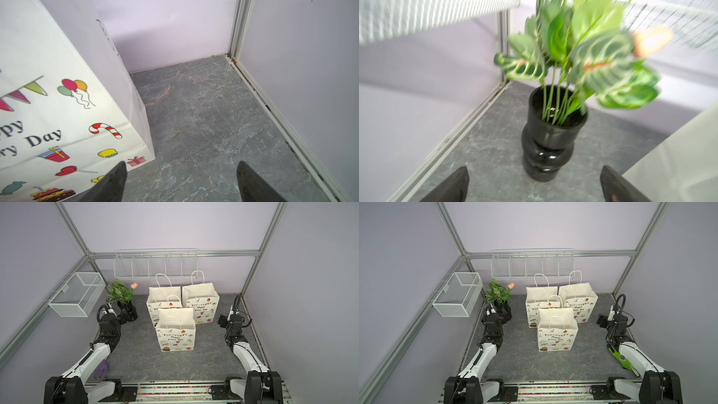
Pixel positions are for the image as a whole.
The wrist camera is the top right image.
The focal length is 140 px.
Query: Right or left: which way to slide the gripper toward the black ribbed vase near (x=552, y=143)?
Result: I'd say right.
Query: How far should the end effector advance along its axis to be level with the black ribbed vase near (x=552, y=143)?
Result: About 9.6 centimeters along the axis.
